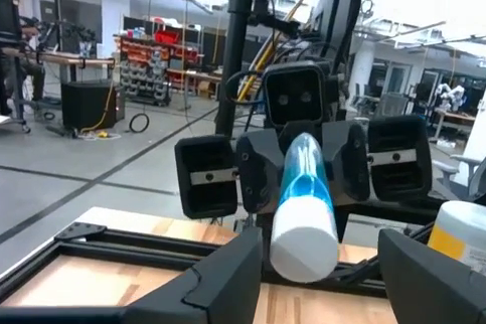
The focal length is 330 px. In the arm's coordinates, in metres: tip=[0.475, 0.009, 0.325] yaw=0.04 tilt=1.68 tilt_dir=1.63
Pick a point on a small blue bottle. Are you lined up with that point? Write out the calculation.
Small blue bottle: at (303, 252)
Going straight down, the gripper lands at: (321, 240)
Offset right in the image ≈ -0.006 m
Offset up in the image ≈ -0.006 m
Image right, in the arm's axes = (cos(yaw), sin(yaw)) = (cos(0.04), sin(0.04)) = (0.999, 0.040)
Image up, in the arm's axes = (-sin(yaw), cos(yaw)) = (-0.040, 0.999)
Move = offset right · image right + offset up · image up = -0.006 · (0.999, 0.040) + (-0.006) · (-0.040, 0.999) = (-0.006, -0.006) m
New position = tip + move = (0.475, 0.009) + (-0.006, -0.006) = (0.469, 0.003) m
Length of the move = √((-0.006)² + (-0.006)²) = 0.008 m
Lined up (within 0.02 m)? 0.008 < 0.02, so yes
